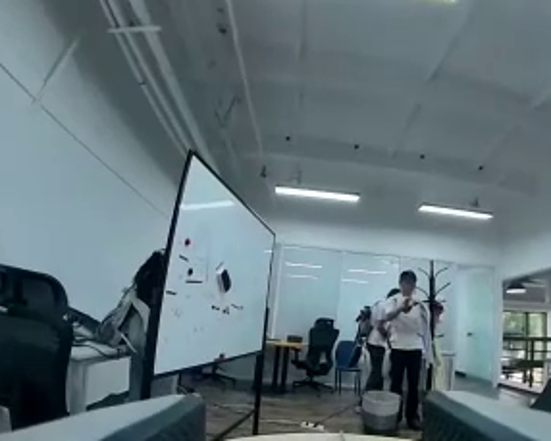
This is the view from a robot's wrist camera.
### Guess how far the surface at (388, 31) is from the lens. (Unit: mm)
2465

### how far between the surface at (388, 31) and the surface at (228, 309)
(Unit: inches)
111.0

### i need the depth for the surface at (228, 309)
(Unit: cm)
150.1

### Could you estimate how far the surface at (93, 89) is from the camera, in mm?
2088

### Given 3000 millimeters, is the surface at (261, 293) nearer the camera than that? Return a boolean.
true

